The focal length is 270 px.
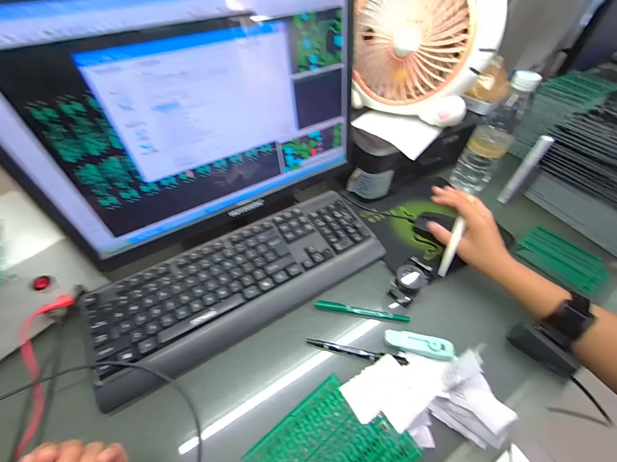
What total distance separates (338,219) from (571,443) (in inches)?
20.25

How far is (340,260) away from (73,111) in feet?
1.221

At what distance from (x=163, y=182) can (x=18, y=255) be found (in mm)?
247

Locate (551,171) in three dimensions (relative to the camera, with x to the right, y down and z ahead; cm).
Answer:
(45.3, -11.2, 50.4)

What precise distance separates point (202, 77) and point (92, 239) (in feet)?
0.803

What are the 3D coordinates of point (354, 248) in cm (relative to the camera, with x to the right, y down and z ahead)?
(7.7, 2.9, 45.1)

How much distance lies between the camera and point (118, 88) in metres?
0.278

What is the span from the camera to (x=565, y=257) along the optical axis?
0.437 m

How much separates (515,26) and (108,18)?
68.15 inches

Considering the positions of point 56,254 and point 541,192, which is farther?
point 541,192

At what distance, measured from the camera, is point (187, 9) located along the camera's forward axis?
0.914 feet

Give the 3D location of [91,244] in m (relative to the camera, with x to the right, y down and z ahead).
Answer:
(-0.279, 0.017, 0.348)

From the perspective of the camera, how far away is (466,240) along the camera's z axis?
0.405 metres

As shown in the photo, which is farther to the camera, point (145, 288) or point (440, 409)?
point (145, 288)

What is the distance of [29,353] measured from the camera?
0.335 meters

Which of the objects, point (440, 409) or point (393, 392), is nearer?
point (393, 392)

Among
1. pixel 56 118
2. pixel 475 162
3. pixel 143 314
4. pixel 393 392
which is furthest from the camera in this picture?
pixel 475 162

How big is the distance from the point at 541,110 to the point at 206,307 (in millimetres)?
749

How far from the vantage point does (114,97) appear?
280mm

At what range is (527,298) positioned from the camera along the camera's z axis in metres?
0.362

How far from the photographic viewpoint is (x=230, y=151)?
378mm

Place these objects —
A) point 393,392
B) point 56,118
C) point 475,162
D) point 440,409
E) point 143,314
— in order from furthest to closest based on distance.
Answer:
1. point 475,162
2. point 143,314
3. point 440,409
4. point 56,118
5. point 393,392

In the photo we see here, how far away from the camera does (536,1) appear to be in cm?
118.0
